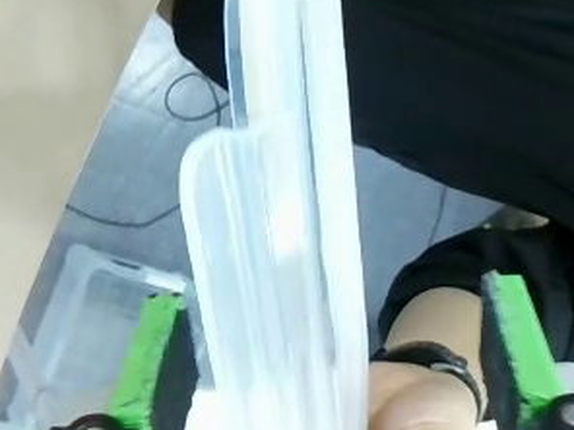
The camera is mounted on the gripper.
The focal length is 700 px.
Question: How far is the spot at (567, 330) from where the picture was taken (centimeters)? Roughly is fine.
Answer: 47 cm.

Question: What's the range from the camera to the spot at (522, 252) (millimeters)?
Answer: 489 mm.

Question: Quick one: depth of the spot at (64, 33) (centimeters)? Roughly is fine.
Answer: 53 cm.

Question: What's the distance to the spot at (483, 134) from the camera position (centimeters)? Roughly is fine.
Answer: 50 cm.

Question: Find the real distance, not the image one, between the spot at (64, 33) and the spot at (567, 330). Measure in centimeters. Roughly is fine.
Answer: 44 cm.

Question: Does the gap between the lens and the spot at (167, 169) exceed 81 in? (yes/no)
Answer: No.

